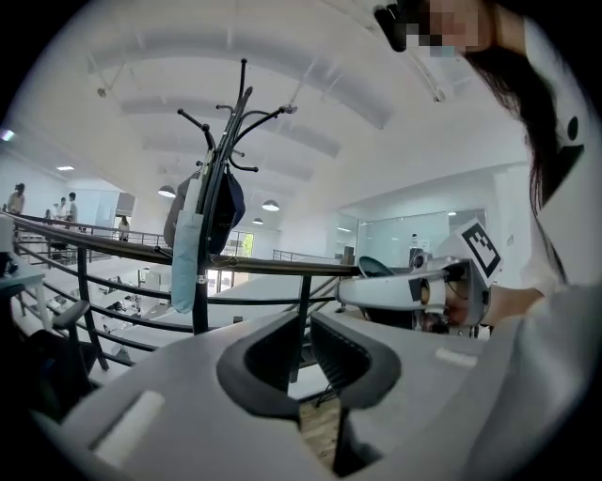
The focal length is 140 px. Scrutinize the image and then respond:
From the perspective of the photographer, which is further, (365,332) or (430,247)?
(430,247)

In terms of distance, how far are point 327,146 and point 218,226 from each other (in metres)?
3.50

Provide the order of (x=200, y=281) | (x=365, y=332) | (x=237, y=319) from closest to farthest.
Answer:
(x=365, y=332)
(x=200, y=281)
(x=237, y=319)

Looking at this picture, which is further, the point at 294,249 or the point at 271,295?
the point at 294,249

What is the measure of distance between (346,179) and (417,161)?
5.157 ft

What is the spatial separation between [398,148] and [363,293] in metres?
2.80

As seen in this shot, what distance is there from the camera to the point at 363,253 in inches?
184.79

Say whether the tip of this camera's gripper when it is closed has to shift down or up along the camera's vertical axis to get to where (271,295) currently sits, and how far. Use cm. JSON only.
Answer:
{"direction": "down", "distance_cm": 74.0}

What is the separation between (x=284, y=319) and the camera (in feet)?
0.30

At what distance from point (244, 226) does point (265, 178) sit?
84.65 inches

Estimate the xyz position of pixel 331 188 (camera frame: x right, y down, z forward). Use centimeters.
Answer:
(73.6, -136.5, 343.8)

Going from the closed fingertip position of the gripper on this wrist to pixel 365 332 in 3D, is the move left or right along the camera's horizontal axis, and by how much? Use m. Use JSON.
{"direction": "right", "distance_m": 0.027}

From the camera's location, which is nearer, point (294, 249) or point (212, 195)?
point (212, 195)

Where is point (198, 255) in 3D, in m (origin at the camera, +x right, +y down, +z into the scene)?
(-0.287, 0.036, 0.342)

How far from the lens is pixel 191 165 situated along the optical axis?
3.40 metres

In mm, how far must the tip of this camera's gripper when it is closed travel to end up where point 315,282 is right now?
2804

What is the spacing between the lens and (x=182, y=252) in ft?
0.90

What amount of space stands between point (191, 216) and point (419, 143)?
2.75 m

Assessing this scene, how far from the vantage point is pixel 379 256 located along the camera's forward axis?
4153 millimetres

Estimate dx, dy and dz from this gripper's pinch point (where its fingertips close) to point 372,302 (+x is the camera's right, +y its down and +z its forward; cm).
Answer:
(5.4, 0.0, 0.2)

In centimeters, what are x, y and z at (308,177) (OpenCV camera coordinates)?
(20.2, -203.2, 420.2)

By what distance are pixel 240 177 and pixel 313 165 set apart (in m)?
2.37

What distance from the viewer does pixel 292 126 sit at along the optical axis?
2484 mm

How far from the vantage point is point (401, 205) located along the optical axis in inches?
122.94

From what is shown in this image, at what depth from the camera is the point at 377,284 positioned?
0.11 meters

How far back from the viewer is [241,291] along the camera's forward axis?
1.87m

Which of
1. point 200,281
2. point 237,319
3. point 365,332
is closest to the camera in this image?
point 365,332
